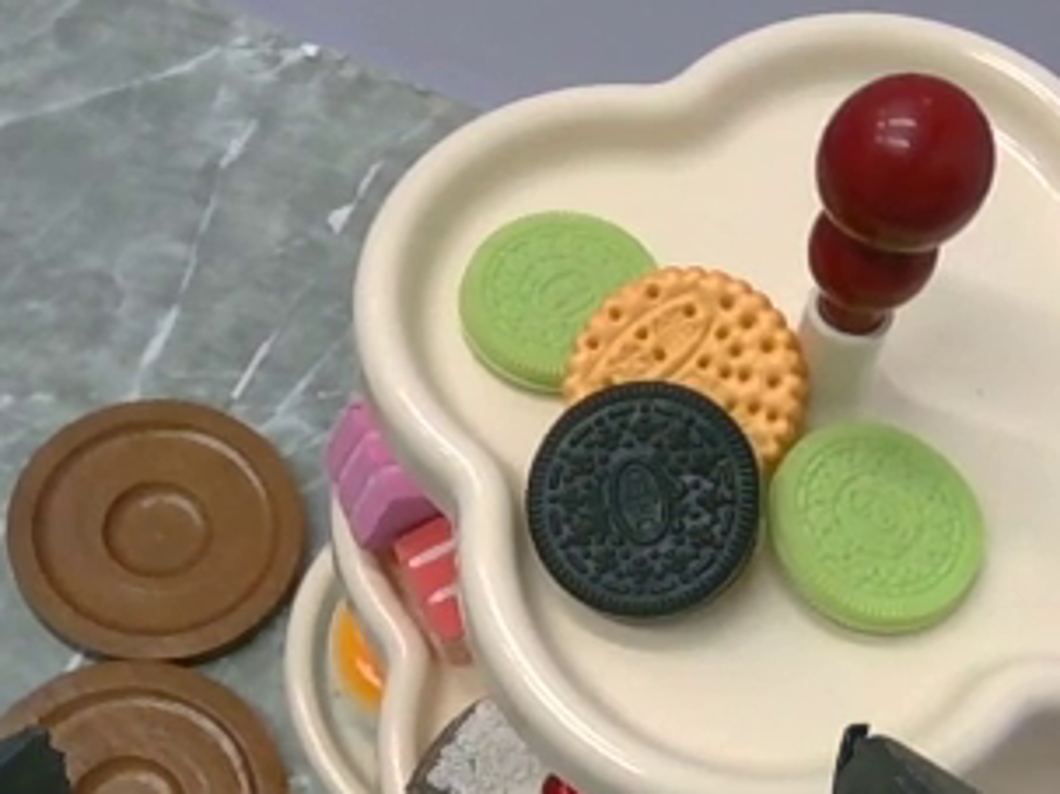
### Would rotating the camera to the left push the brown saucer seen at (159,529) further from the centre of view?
No.

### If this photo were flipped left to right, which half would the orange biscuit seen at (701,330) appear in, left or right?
Left.

